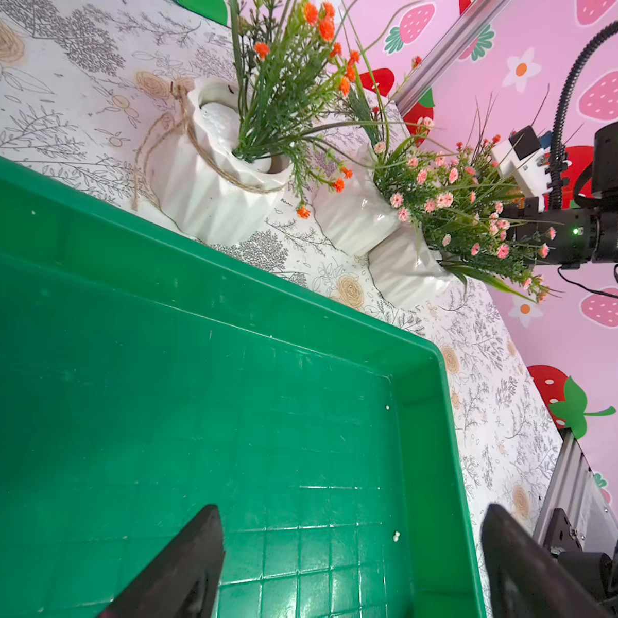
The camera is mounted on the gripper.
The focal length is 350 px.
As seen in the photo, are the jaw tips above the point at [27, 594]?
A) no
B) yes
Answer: B
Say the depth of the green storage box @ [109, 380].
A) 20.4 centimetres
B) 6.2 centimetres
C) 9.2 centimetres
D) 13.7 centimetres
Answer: A
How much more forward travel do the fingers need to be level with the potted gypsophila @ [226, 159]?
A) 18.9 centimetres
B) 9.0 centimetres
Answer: A
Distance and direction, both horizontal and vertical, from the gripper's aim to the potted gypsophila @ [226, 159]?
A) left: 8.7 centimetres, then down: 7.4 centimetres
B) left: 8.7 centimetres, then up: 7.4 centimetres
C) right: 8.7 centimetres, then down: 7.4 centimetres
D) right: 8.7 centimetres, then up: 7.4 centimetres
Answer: B
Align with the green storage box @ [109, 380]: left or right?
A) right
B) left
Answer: B
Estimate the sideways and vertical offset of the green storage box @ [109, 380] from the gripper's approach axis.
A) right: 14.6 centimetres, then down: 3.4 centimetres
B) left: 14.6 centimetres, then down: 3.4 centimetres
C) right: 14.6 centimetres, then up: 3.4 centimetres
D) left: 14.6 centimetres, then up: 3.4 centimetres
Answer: B
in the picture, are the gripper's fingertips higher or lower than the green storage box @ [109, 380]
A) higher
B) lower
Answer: B
